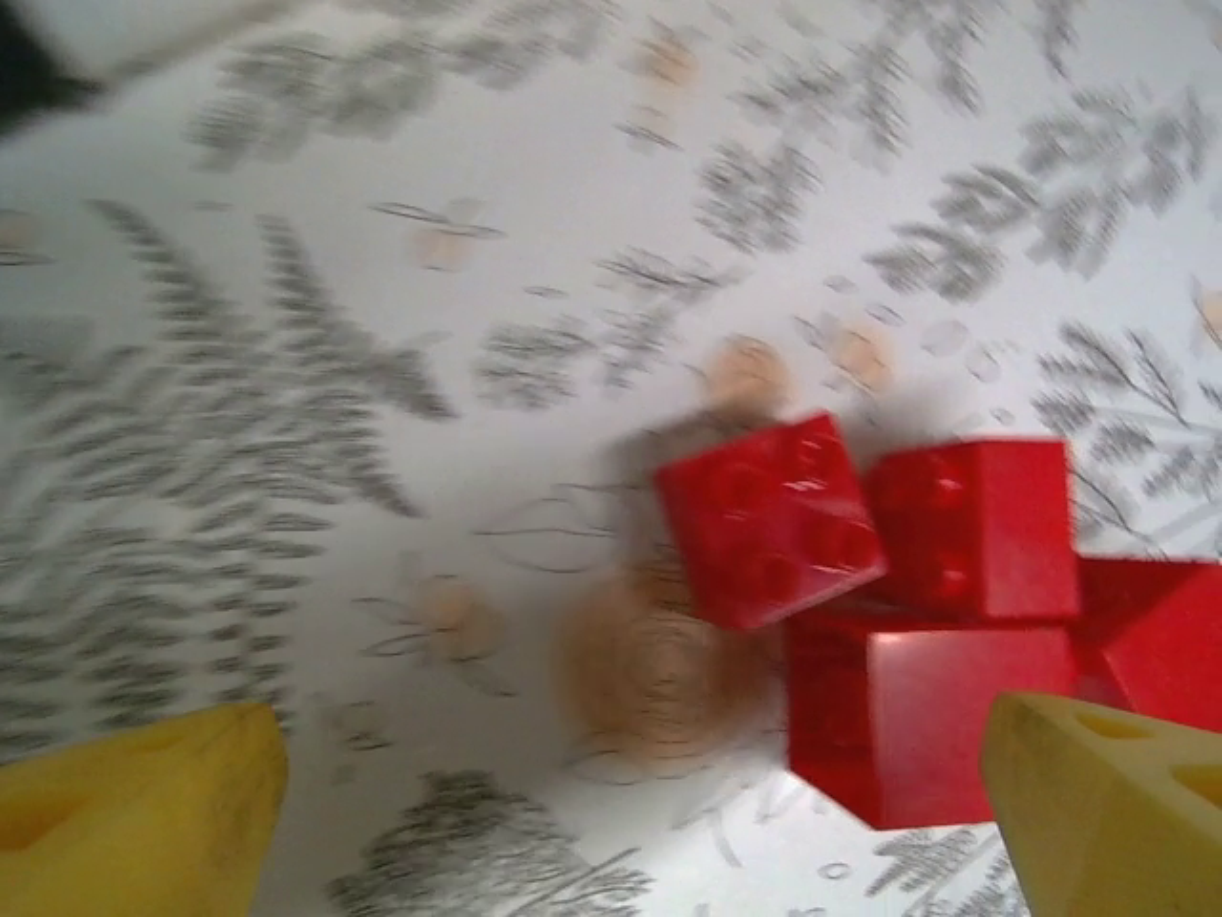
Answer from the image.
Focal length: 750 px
Q: Please check if the red lego located at 766,511's width goes beyond 20 millimeters. Answer yes or no.
A: yes
Q: Work out how far the red lego located at 766,511 is from the fern-printed table cover located at 375,295. Answer in a sentence.
A: Going straight from the red lego located at 766,511 to the fern-printed table cover located at 375,295 covers 82 millimeters.
